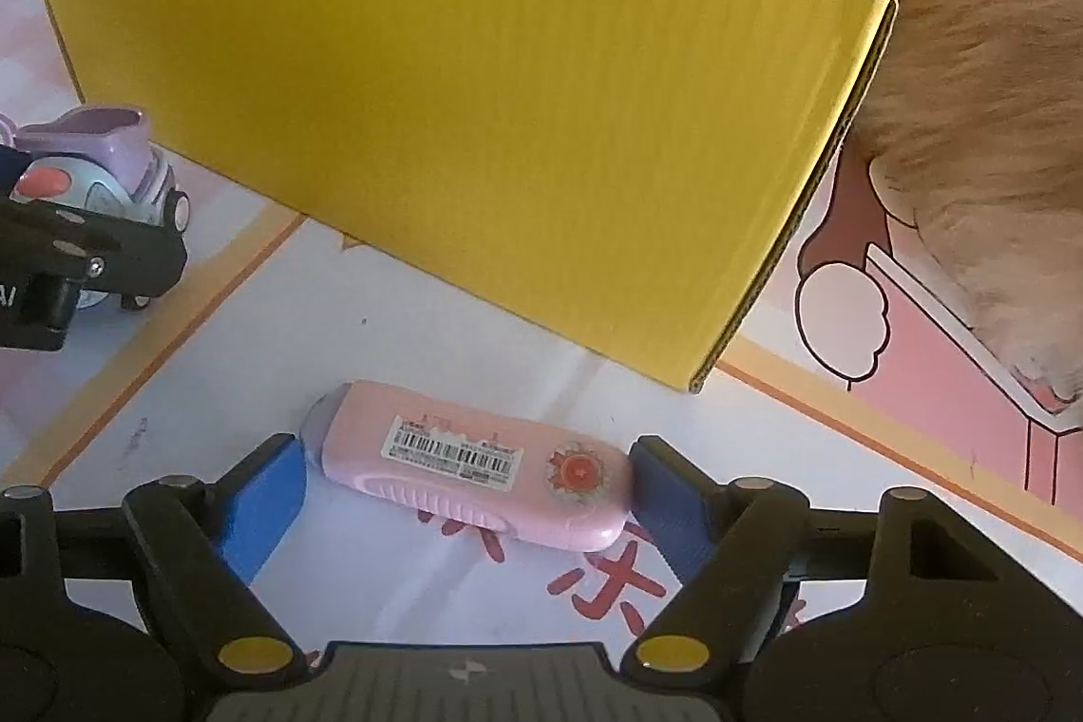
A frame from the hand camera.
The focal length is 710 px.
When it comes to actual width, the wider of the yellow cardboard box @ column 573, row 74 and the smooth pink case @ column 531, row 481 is the yellow cardboard box.
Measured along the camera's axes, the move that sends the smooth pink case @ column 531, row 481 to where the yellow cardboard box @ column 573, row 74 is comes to 0.006 meters to the right, 0.078 meters up and 0.014 meters back.
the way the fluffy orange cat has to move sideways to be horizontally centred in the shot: left.
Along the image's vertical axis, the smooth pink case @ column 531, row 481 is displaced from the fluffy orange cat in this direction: down.
